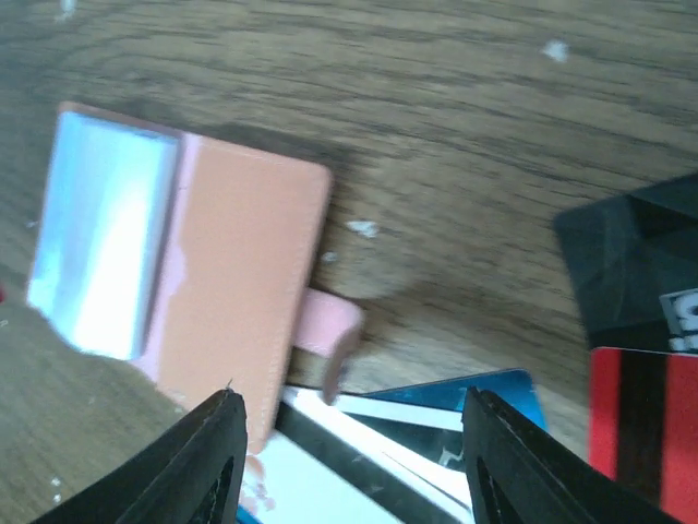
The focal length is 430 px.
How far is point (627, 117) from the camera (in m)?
0.110
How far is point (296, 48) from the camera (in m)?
0.153
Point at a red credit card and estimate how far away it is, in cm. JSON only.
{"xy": [644, 403], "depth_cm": 10.9}
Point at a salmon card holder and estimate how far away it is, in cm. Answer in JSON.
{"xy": [178, 235], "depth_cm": 16.6}
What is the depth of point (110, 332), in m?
0.178
